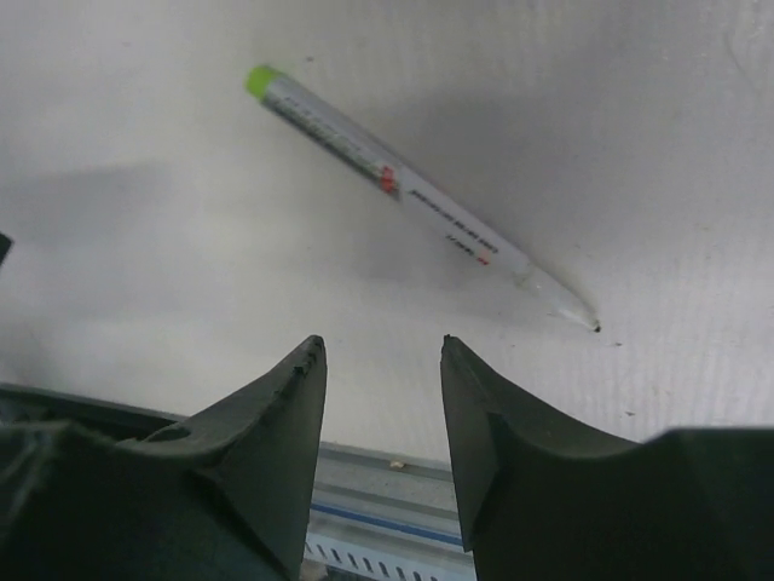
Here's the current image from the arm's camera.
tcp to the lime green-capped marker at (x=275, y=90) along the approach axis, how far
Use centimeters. Approximately 6.0 cm.
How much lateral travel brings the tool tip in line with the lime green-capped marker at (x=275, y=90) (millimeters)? Looks like 34 mm left.
